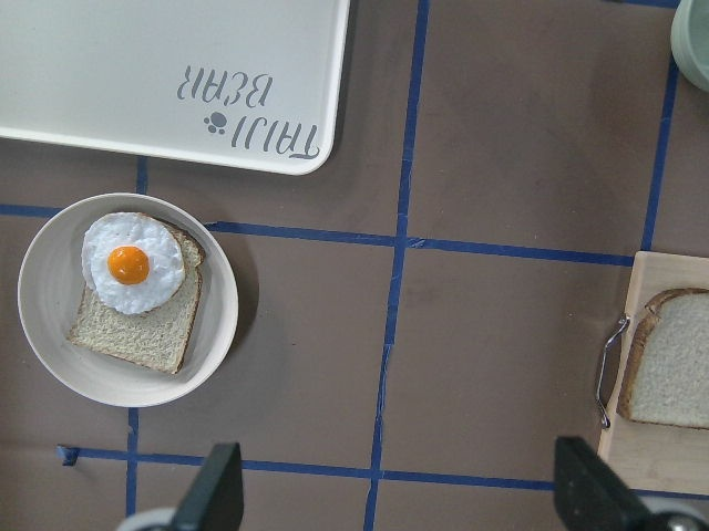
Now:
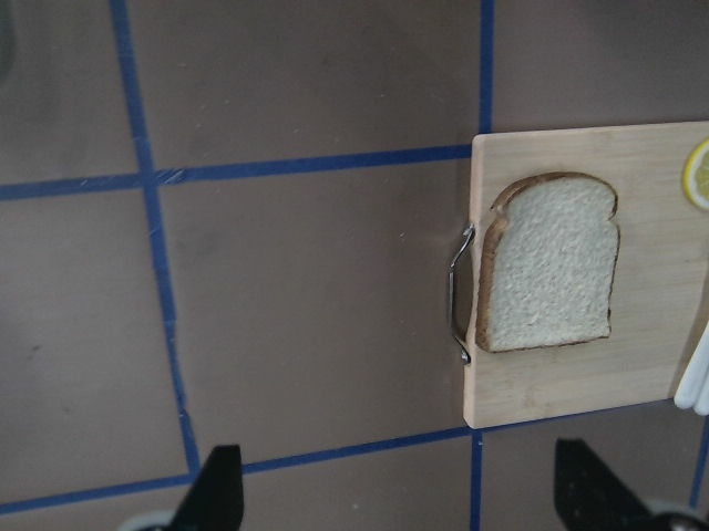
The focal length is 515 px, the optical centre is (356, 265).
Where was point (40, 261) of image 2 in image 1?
[315, 285]
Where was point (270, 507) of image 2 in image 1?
[422, 515]
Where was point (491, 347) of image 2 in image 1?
[631, 416]
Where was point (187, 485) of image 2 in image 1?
[367, 479]
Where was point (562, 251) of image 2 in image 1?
[698, 350]
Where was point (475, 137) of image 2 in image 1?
[638, 252]
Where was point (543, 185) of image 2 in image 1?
[690, 296]
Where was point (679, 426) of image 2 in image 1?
out of view
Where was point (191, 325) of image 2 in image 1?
[401, 351]
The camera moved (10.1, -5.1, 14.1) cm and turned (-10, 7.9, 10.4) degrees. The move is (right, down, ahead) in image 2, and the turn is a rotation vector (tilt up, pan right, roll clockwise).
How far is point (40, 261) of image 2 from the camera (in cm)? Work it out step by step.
In image 1: (315, 285)
Lens distortion: small
Corrected for the turn = (315, 285) rotated by (10, -7.9, -10.4) degrees = (238, 208)
Shift in x = 238 - 40 = 198 px
Pixels from centre = 238 - 356 = -118 px
Depth = (focal length · move right - pixels from centre · move ahead) / shift = (515 · 10.1 - (-118) · 14.1) / 198 = (5201.5 - (-1663.8)) / 198 = 6865.3 / 198 = 34.7 cm
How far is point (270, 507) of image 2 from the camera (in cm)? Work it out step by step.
In image 1: (422, 515)
Lens distortion: small
Corrected for the turn = (422, 515) rotated by (10, -7.9, -10.4) degrees = (382, 401)
Shift in x = 382 - 270 = 112 px
Pixels from centre = 382 - 356 = 26 px
Depth = (focal length · move right - pixels from centre · move ahead) / shift = (515 · 10.1 - 26 · 14.1) / 112 = (5201.5 - 366.6) / 112 = 4834.9 / 112 = 43.2 cm
